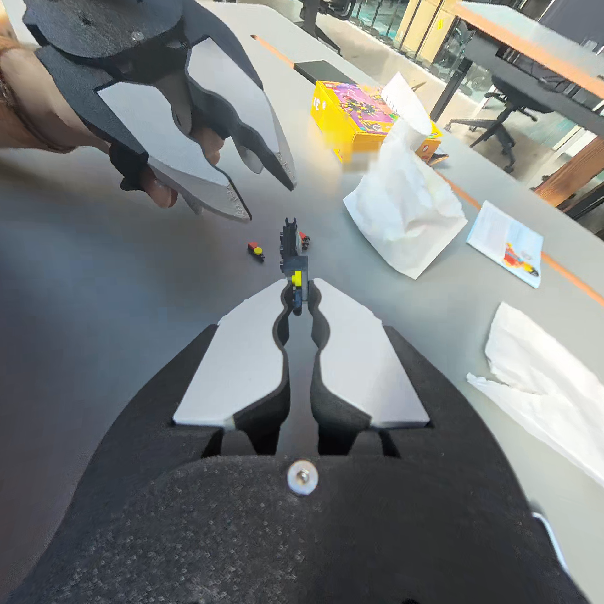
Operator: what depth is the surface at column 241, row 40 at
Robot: around 49.6 cm
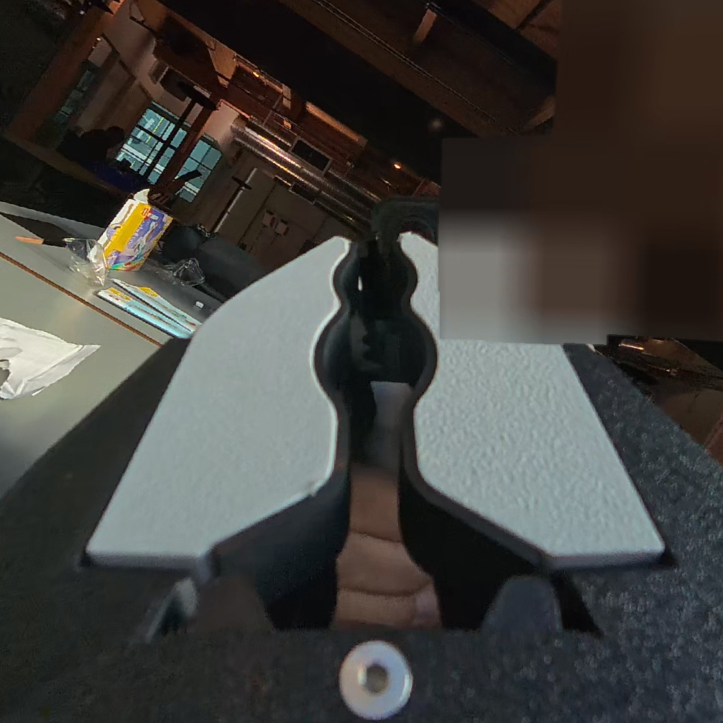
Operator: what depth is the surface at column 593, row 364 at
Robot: around 8.9 cm
